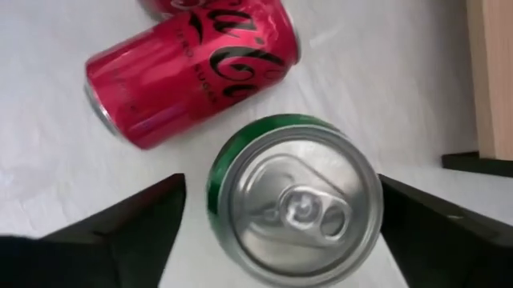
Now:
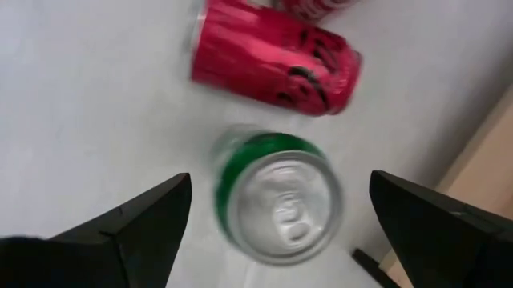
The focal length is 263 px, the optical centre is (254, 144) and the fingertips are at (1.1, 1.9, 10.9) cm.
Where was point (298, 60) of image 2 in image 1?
[209, 47]
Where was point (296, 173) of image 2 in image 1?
[279, 159]
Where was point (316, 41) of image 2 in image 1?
[210, 15]
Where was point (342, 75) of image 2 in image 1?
[263, 19]
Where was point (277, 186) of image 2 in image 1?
[270, 188]
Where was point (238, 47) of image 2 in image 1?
[153, 83]
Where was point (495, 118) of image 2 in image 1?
out of view
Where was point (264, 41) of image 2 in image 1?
[167, 61]
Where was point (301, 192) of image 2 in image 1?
[302, 173]
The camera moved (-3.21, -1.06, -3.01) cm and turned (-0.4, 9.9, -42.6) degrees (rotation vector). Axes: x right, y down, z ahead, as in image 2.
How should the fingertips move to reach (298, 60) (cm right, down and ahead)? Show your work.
Same point in image 1: (209, 47)
Lens distortion: small
Without the rotation = (209, 47) rotated by (0.4, -9.9, 42.6) degrees = (246, 22)
Disparity in x = 246 - 298 = -52 px
Pixels from centre = 246 - 254 = -8 px
Depth = (focal length * move right - pixels from centre * move ahead) / disparity = (263 * (-3.21) - (-8) * (-3.01)) / (-52) = (-844.23 - 24.08) / (-52) = -868.31 / (-52) = 16.7 cm
Right of the camera = (x - centre x) * depth / focal length = (298 - 254) * 16.7 / 263 = 2.8 cm
Down from the camera = (y - centre y) * depth / focal length = (60 - 144) * 16.7 / 263 = -5.3 cm
From the fingertips = (right, down, depth) - fingertips = (2.8, -5.3, 16.7) - (1.1, 1.9, 10.9) = (1.7, -7.2, 5.8) cm
Is that point where the fingertips would close? no
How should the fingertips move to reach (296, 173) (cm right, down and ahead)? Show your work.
Same point in image 1: (279, 159)
Lens distortion: small
Without the rotation = (279, 159) rotated by (0.4, -9.9, 42.6) degrees = (221, 154)
Disparity in x = 221 - 296 = -75 px
Pixels from centre = 221 - 254 = -33 px
Depth = (focal length * move right - pixels from centre * move ahead) / disparity = (263 * (-3.21) - (-33) * (-3.01)) / (-75) = (-844.23 - 99.33) / (-75) = -943.56 / (-75) = 12.6 cm
Right of the camera = (x - centre x) * depth / focal length = (296 - 254) * 12.6 / 263 = 2.0 cm
Down from the camera = (y - centre y) * depth / focal length = (173 - 144) * 12.6 / 263 = 1.4 cm
From the fingertips = (right, down, depth) - fingertips = (2.0, 1.4, 12.6) - (1.1, 1.9, 10.9) = (0.9, -0.5, 1.7) cm
Is that point where the fingertips would close? no
